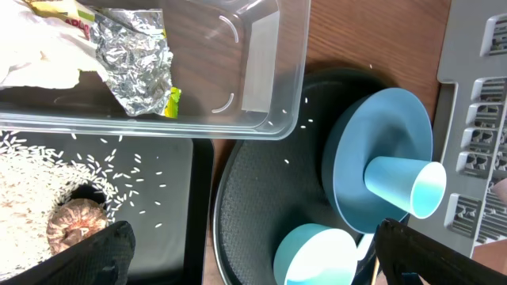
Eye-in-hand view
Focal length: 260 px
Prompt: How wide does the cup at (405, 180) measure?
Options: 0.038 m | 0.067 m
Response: 0.067 m

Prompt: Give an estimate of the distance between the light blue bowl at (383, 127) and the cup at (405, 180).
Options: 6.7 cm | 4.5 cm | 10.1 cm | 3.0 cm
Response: 10.1 cm

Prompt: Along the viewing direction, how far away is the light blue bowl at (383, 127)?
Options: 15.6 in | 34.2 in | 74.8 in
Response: 15.6 in

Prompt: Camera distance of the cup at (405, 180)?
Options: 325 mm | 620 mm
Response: 325 mm

